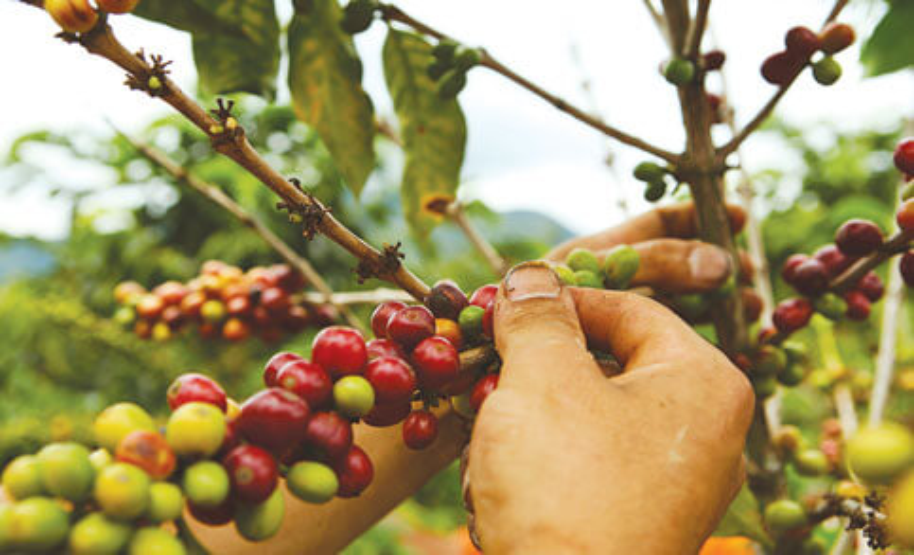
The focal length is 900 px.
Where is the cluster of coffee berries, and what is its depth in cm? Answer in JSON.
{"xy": [222, 304], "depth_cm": 36.6}
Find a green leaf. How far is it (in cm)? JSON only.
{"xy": [422, 129], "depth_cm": 33.3}
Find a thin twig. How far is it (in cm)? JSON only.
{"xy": [256, 163], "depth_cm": 21.0}
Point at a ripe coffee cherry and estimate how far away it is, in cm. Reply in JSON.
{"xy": [273, 419], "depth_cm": 18.4}
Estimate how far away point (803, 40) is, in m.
0.268
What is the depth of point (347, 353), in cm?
20.6
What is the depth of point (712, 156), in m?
0.281
